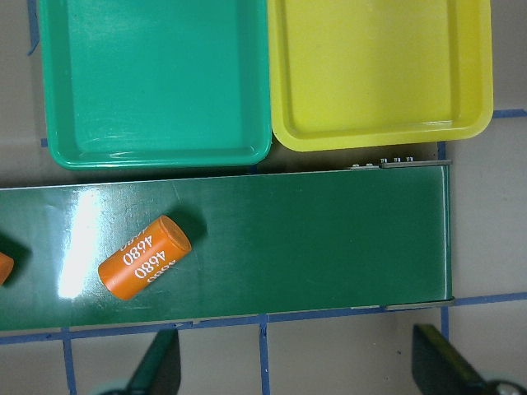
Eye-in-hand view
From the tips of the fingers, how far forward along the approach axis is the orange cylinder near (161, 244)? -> 21.1 centimeters
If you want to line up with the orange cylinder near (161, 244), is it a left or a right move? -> left
